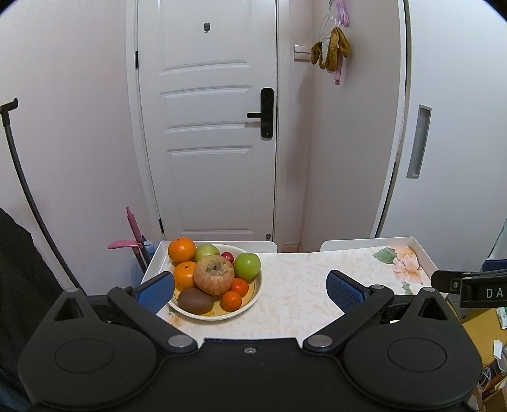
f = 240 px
gripper aperture needed for the wrinkled apple? Give it in centimetres. Use a full sentence. Answer: The real-world width of the wrinkled apple is close to 7.1 centimetres.
Find the depth of the white door. Give it in centimetres. Use a full sentence. Answer: The scene depth at the white door is 123.7 centimetres.
Give me the depth of the wrinkled apple. Give it in centimetres. Use a full sentence. Answer: Relative to the camera, the wrinkled apple sits at a depth of 38.8 centimetres.
Report the point-to-point distance between the wrinkled apple at (x=214, y=274) and the kiwi at (x=195, y=301). Give it in centimetres. Use a full sentence. Answer: In the real scene, the wrinkled apple and the kiwi are separated by 6.2 centimetres, point to point.
